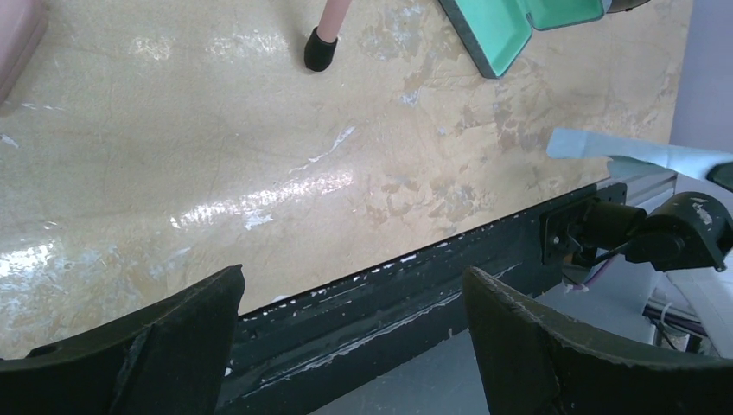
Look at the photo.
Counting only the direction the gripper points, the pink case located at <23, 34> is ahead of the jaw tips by 9 centimetres.
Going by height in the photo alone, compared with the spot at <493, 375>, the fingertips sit higher.
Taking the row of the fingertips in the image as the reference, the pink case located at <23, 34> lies above it.
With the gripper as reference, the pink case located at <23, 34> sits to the left.
